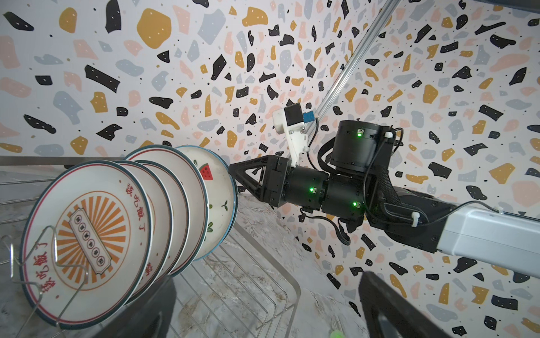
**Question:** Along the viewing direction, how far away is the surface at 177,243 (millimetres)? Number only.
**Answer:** 260

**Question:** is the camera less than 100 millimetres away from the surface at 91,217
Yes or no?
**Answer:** No.

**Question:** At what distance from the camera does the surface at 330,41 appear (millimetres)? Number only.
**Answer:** 654

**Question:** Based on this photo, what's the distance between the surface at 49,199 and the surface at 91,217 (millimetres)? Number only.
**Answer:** 64

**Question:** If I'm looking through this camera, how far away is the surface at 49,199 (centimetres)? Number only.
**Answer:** 24.9

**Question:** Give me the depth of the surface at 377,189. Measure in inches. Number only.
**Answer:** 9.5

